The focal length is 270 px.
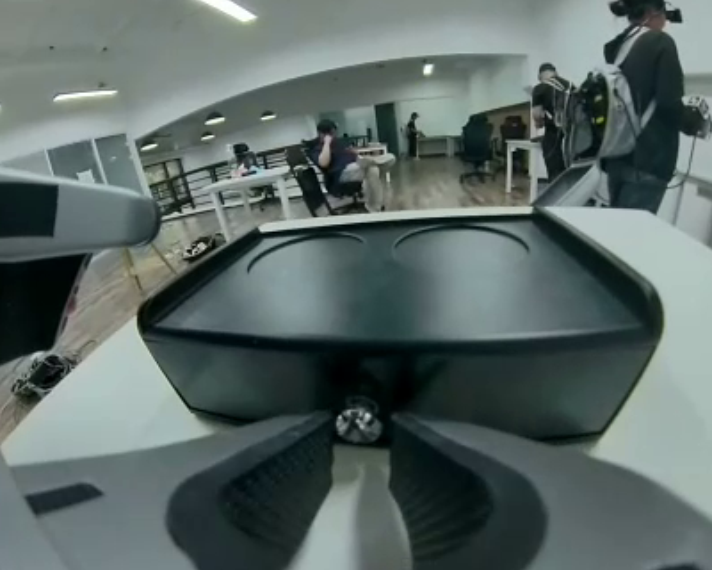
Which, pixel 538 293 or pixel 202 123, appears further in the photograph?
pixel 202 123

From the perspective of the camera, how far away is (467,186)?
3.746 metres

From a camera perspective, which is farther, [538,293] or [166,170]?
[166,170]

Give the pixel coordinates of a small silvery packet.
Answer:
(358, 426)

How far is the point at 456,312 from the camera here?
4.05 inches

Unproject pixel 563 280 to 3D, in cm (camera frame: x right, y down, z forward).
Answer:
(9.7, -0.2, 10.7)

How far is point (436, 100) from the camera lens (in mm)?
4307

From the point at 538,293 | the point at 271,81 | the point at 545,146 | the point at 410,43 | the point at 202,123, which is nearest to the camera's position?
the point at 538,293

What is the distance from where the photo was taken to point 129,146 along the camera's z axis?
157.67 inches

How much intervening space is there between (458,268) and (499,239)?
4.8 centimetres

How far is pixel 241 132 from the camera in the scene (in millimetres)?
4442

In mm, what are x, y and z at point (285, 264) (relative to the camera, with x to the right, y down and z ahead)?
(-45, -13, 167)

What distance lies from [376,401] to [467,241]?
110 mm

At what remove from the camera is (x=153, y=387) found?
181 mm

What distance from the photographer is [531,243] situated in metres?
0.145

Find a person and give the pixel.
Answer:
[643,88]

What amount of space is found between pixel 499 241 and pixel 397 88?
5.459 metres

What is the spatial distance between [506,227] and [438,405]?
0.133 m

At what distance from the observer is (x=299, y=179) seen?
7.316 feet
